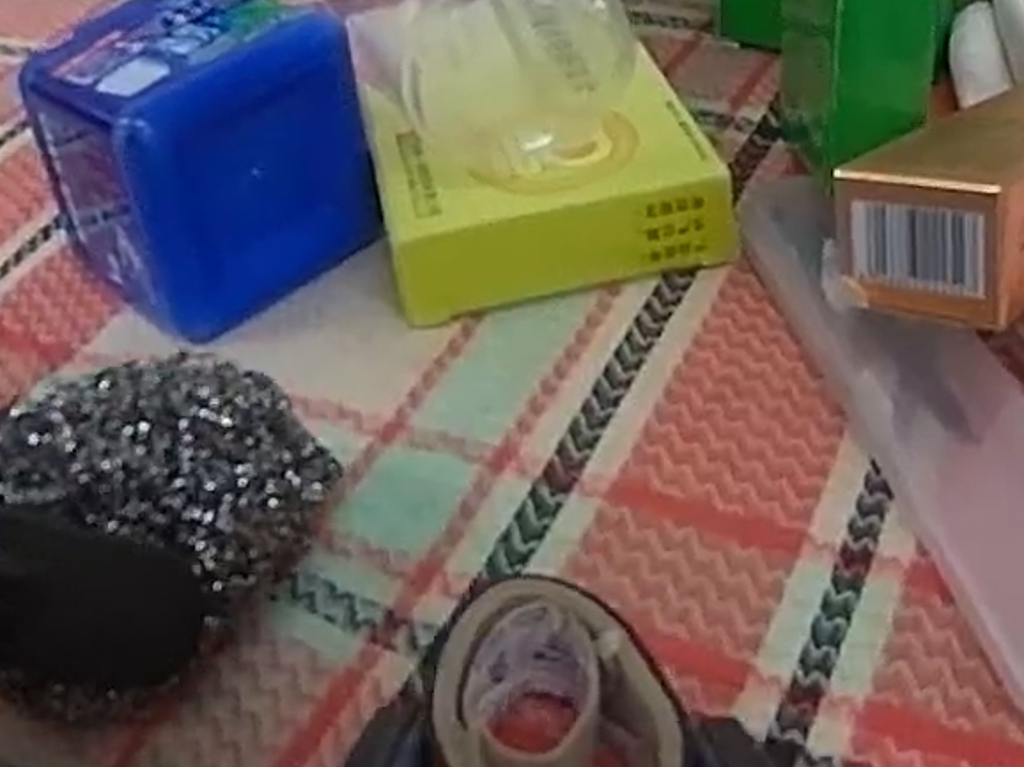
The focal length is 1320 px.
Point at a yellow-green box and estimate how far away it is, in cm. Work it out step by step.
Location: (651, 206)
Endpoints: (384, 206), (711, 145)
Size in pixels = √((711 - 384)² + (206 - 145)²) = 333 px
True size ≈ 6.5 cm
Distance = focal length × true size / size in pixels = 1320 × 6.5 / 333 = 25.8 cm
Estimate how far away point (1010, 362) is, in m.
0.221
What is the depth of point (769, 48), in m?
0.329
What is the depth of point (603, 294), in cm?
25.5
